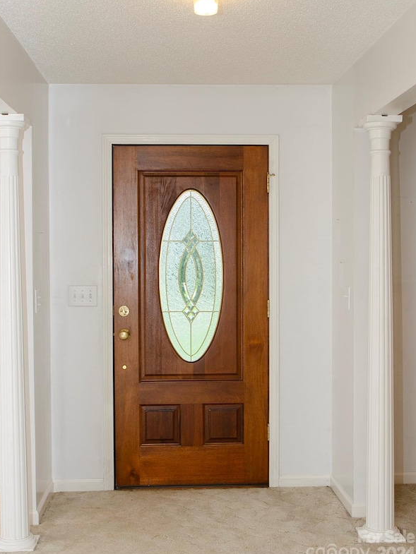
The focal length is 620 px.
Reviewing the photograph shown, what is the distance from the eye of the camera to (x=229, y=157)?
374 cm

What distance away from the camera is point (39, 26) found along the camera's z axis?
272cm

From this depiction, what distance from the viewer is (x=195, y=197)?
148 inches

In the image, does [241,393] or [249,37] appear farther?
[241,393]

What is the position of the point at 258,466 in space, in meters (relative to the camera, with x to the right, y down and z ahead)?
(0.31, 1.17, 3.83)

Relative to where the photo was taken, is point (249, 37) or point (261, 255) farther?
point (261, 255)

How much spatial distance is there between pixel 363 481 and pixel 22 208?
231cm

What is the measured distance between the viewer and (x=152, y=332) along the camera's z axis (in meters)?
3.77

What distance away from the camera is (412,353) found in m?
3.89

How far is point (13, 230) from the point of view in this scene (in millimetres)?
2909

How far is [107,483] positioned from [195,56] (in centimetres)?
251

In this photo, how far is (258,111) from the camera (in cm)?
373

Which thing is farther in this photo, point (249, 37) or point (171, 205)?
point (171, 205)

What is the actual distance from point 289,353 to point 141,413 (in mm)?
979

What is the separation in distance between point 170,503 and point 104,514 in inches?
14.9

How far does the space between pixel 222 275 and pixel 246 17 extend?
160 cm

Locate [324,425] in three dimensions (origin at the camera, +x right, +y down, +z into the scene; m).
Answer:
(0.72, 0.92, 3.84)

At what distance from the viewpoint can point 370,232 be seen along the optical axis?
3.10 m

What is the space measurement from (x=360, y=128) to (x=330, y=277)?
95cm

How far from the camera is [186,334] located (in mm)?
3784

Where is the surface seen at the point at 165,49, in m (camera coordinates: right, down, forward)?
(-0.21, -1.12, 3.02)
